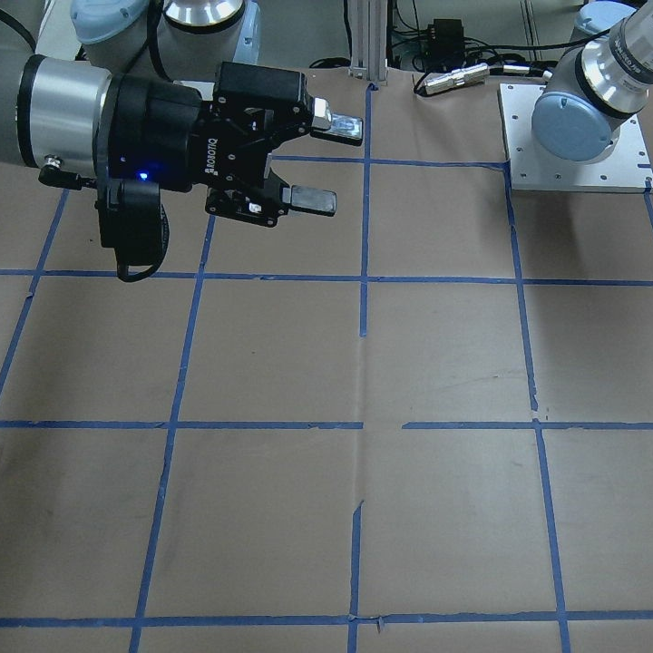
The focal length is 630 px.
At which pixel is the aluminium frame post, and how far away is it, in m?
(367, 18), 1.092 m
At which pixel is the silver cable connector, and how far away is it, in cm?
(479, 73), 120.0 cm
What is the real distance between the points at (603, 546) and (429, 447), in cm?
25.0
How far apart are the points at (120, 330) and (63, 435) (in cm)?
16.3
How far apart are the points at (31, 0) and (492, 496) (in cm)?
68.5
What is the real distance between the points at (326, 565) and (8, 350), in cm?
53.8
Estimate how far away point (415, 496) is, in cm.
80.6
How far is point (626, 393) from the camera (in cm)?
89.7
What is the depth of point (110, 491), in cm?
79.7
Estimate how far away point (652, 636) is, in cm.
74.0
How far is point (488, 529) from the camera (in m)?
0.793
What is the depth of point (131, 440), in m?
0.829
